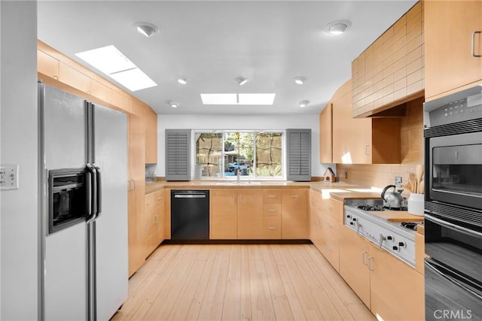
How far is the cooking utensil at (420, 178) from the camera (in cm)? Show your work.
Edges: (419, 164), (420, 193)
True size: about 22.9 cm
Size in pixels = sqrt((420 - 419)^2 + (193 - 164)^2) = 29 px
Focal length: about 290 px
Depth = focal length * true size / size in pixels = 290 * 22.9 / 29 = 229.0 cm
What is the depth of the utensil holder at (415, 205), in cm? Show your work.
Edges: (416, 193), (416, 215)
True size: about 16.7 cm
Size in pixels = 215 - 193 = 22 px
Depth = focal length * true size / size in pixels = 290 * 16.7 / 22 = 220.1 cm
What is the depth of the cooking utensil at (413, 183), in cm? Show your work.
Edges: (412, 172), (413, 192)
True size: about 15.9 cm
Size in pixels = sqrt((413 - 412)^2 + (192 - 172)^2) = 20 px
Depth = focal length * true size / size in pixels = 290 * 15.9 / 20 = 230.6 cm
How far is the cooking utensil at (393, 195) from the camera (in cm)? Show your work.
Edges: (392, 184), (392, 209)
True size: about 21.5 cm
Size in pixels = 209 - 184 = 25 px
Depth = focal length * true size / size in pixels = 290 * 21.5 / 25 = 249.4 cm
